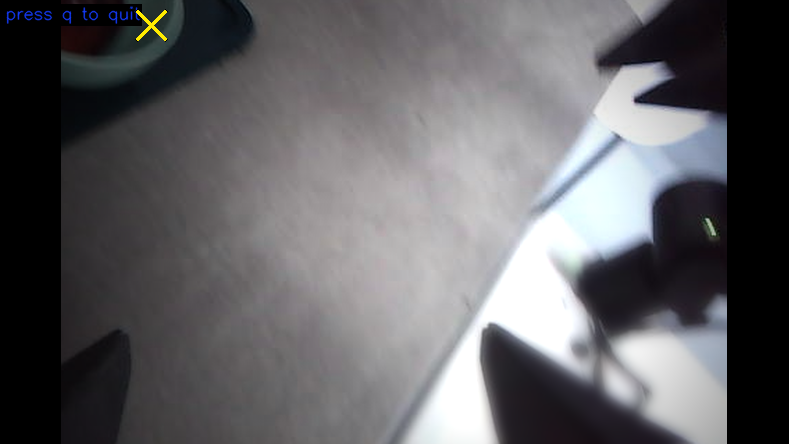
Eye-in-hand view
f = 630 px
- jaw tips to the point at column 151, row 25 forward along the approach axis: 0.298 m
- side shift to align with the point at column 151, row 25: 0.098 m to the left
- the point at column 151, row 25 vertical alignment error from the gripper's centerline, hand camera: 0.031 m up
